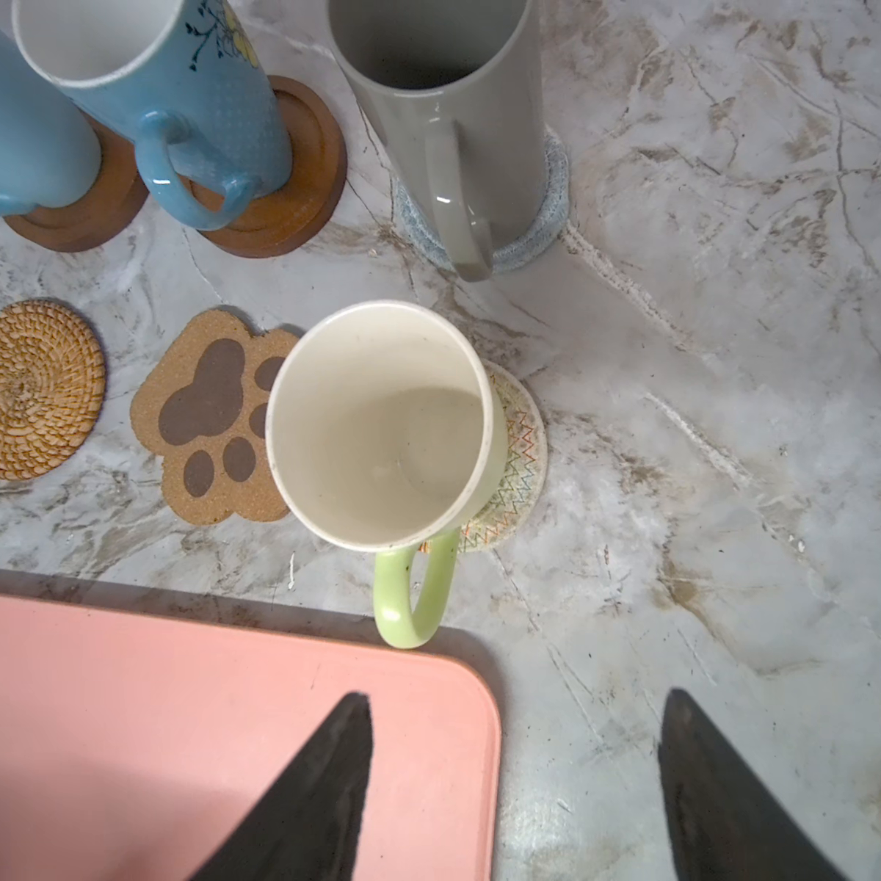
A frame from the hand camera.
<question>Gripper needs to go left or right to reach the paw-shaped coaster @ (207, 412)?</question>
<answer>Pretty sure it's left.</answer>
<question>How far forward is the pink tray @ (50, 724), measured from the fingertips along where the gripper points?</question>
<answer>12.0 cm ahead.</answer>
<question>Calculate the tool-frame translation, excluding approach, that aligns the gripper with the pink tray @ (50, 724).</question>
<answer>The alignment correction needed for the pink tray @ (50, 724) in the tool frame is 26.8 cm to the left and 17.7 cm down.</answer>
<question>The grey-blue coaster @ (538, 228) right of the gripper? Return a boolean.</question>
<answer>true</answer>
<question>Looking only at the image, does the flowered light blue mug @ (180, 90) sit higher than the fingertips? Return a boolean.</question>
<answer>True.</answer>
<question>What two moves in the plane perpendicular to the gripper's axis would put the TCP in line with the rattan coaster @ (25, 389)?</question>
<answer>To center the rattan coaster @ (25, 389) on the tool axis, the gripper moves 30.8 cm to the left and 2.5 cm down.</answer>
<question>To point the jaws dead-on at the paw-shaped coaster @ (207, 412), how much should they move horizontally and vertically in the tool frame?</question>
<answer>To center the paw-shaped coaster @ (207, 412) on the tool axis, the gripper moves 18.4 cm to the left and 3.1 cm down.</answer>
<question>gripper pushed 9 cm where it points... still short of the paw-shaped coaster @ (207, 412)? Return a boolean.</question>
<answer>true</answer>
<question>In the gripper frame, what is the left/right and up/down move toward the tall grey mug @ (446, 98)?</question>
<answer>To center the tall grey mug @ (446, 98) on the tool axis, the gripper moves 2.6 cm to the left and 10.9 cm up.</answer>
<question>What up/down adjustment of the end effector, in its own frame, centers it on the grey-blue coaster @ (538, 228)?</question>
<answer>6.1 cm up.</answer>
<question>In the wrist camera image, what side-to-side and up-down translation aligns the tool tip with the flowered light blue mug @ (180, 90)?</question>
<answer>Jog 14.8 cm to the left and 11.7 cm up.</answer>
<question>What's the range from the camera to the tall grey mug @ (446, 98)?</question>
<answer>The depth is 17.5 cm.</answer>
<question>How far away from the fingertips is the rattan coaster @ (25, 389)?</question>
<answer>38.1 cm from the fingertips.</answer>
